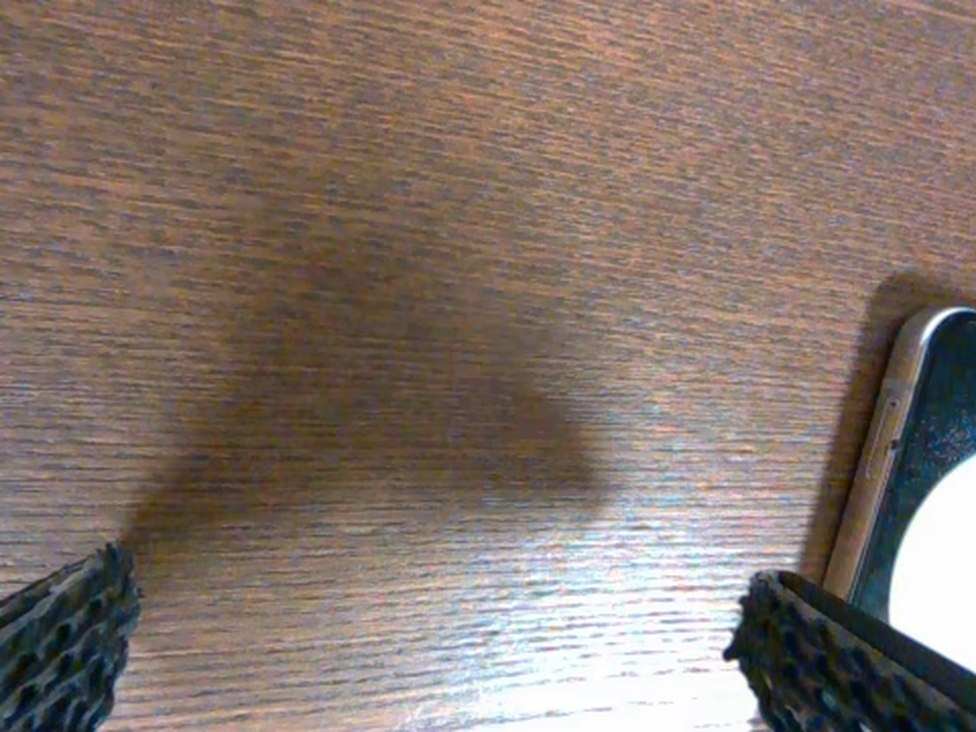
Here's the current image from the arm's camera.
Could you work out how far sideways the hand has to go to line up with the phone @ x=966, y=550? 10.2 centimetres right
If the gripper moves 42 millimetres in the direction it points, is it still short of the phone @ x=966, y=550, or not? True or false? false
